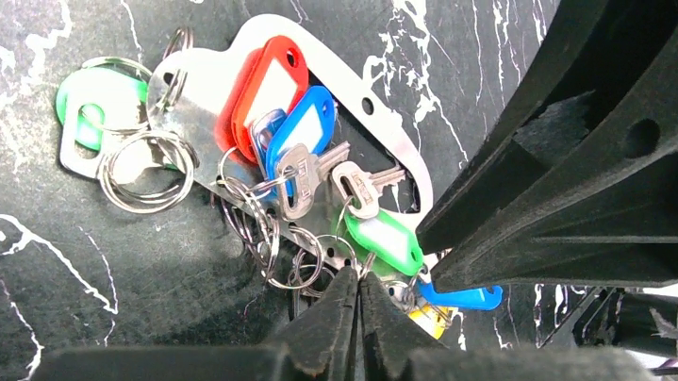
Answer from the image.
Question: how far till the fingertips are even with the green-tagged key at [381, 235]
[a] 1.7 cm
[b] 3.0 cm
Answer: a

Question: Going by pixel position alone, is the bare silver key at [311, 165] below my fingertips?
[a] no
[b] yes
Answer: a

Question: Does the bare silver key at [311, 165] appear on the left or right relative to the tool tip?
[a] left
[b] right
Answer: a

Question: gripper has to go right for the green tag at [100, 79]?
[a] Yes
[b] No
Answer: b

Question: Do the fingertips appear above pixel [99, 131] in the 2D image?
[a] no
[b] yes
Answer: a

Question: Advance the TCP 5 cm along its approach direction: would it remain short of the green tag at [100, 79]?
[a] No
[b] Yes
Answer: a

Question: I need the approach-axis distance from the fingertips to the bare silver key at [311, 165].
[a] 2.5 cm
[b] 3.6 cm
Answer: a

